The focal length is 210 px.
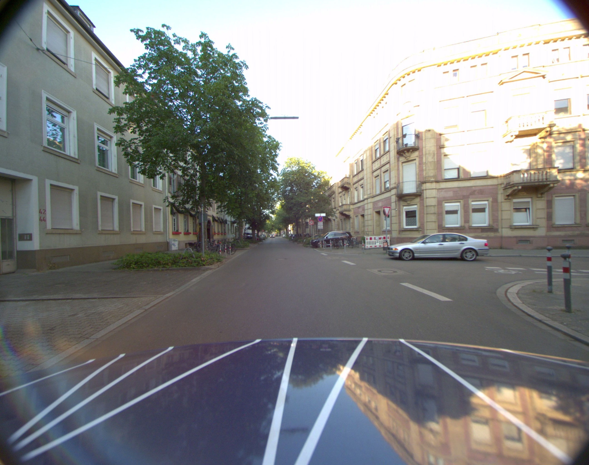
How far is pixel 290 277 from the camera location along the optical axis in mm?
7692

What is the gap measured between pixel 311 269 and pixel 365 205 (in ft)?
53.7

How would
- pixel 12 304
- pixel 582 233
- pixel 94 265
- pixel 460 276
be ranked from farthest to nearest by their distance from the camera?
pixel 582 233 > pixel 94 265 > pixel 460 276 > pixel 12 304

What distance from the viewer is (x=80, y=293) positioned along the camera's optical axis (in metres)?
6.06

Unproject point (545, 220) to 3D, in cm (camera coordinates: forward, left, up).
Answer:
(1379, -1668, 93)

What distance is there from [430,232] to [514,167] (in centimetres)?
673

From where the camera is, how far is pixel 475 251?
9965mm

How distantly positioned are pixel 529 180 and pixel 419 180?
611 cm

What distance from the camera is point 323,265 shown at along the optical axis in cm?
1041

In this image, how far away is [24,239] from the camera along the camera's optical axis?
8.11 m

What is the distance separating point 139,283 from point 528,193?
22.7 meters

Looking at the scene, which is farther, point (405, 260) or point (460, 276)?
point (405, 260)

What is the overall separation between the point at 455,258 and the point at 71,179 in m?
18.6

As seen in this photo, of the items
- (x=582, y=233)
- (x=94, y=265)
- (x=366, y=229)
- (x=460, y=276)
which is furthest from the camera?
(x=366, y=229)

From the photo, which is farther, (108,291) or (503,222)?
(503,222)

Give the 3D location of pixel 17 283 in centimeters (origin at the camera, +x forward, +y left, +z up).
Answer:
(708, 951, -167)

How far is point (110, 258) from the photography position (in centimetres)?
1191

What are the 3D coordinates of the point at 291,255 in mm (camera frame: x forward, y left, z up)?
(15577, 312, -1559)

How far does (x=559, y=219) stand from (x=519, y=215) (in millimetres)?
2075

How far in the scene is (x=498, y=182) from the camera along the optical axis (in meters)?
14.5

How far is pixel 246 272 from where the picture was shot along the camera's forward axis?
913 centimetres

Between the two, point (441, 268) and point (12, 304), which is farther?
point (441, 268)

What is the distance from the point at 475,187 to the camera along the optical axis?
585 inches
